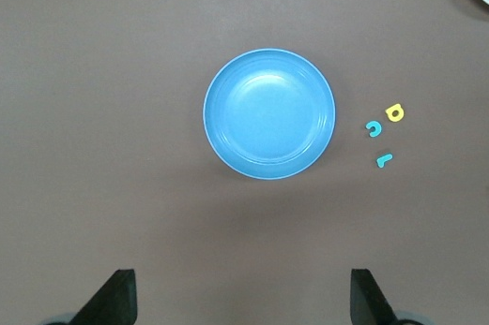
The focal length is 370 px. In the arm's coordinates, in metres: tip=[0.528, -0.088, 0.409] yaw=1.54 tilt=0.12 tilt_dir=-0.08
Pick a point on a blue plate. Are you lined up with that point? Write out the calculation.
Blue plate: at (269, 108)
Spot straight below the gripper: (262, 125)
Gap right in the picture ~ 0.011 m
Gap up in the picture ~ 0.026 m
Picture right, in the arm's axes = (cos(yaw), sin(yaw)) = (cos(1.54), sin(1.54)) = (0.031, 1.000)
Picture up, in the arm's axes = (-sin(yaw), cos(yaw)) = (-1.000, 0.031)
Move = gap right * picture right + gap up * picture up = 0.011 * (0.031, 1.000) + 0.026 * (-1.000, 0.031) = (-0.026, 0.012) m
New position = tip + move = (0.528, -0.088) + (-0.026, 0.012) = (0.502, -0.076) m
Distance to move = sqrt((-0.026)**2 + 0.012**2) = 0.029 m
Lined up (within 0.02 m)? 0.029 >= 0.02, so no
